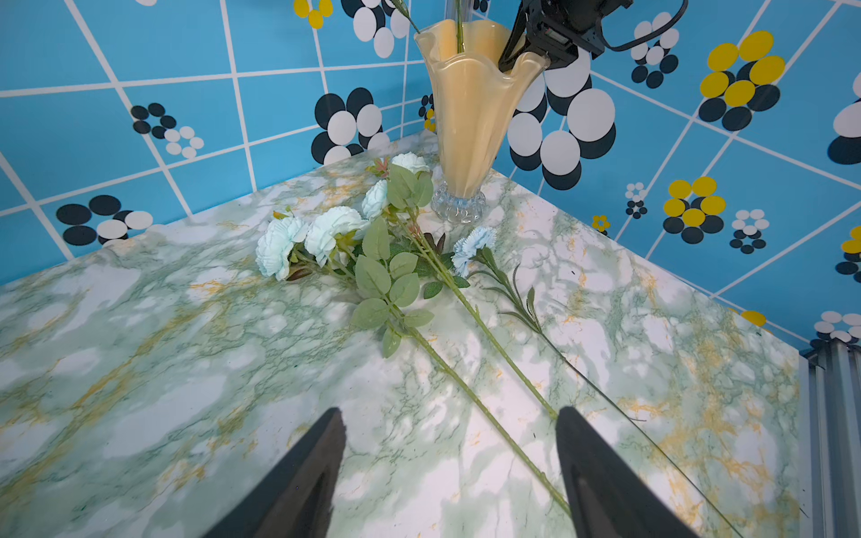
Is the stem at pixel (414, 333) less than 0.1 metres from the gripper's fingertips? no
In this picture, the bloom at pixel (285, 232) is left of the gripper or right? left
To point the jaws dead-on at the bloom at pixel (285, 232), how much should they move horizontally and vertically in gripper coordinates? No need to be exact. 0.19 metres left and 0.05 metres down
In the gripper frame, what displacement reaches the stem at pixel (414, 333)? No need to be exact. 0.03 metres left, 0.13 metres down and 0.19 metres forward
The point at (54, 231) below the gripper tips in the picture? no
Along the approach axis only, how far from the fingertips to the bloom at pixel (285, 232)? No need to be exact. roughly 0.26 metres
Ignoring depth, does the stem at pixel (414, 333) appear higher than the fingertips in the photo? yes
